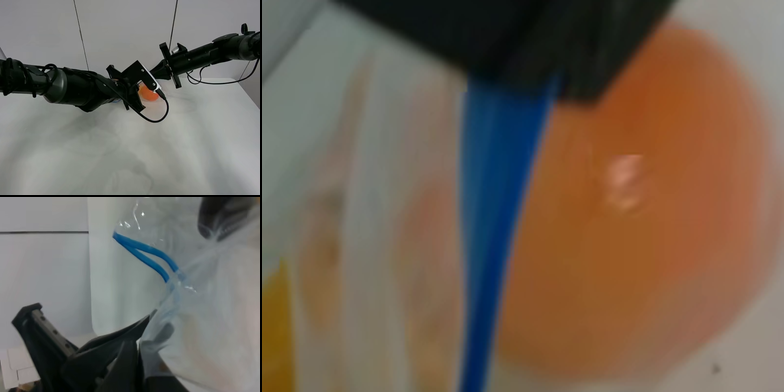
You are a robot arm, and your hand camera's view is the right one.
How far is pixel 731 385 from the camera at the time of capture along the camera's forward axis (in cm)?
29.3

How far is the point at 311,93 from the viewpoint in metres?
0.445

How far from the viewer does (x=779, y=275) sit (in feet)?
1.004

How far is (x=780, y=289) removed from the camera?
0.304 metres

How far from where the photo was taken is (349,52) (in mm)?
445
